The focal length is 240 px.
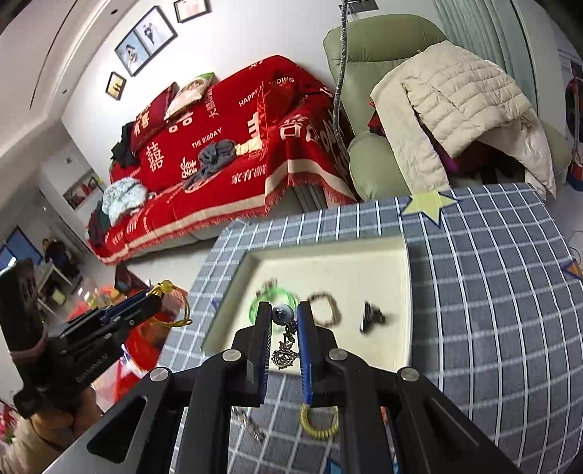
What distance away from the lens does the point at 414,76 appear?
1.707 ft

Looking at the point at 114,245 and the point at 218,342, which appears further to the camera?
the point at 114,245

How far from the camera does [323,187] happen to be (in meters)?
1.02

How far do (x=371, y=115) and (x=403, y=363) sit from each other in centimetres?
103.6

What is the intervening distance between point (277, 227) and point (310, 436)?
0.42m

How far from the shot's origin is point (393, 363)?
0.765 ft

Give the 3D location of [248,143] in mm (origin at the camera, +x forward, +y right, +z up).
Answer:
(1432, -270, 605)

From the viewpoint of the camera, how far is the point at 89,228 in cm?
195.9

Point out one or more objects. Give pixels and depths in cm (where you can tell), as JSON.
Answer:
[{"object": "brown beaded bracelet", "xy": [327, 309]}, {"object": "silver pendant chain", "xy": [285, 351]}, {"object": "checked desk", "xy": [501, 295]}, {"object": "green bangle", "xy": [267, 297]}, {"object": "yellow coil hair tie", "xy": [320, 423]}, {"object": "small black clip", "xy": [372, 317], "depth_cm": 27.6}]

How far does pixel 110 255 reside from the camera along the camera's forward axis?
2016mm

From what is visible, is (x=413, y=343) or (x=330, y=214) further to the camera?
(x=330, y=214)

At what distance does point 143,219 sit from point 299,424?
183.8 cm

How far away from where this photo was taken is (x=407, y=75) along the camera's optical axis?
21.68 inches

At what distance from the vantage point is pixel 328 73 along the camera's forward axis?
1.38m

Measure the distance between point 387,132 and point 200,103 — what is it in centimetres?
146.9

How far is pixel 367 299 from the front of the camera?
1.026 ft

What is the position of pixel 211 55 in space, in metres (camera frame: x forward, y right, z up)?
(1.407, -0.613, 1.471)

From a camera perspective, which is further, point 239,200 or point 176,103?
point 176,103
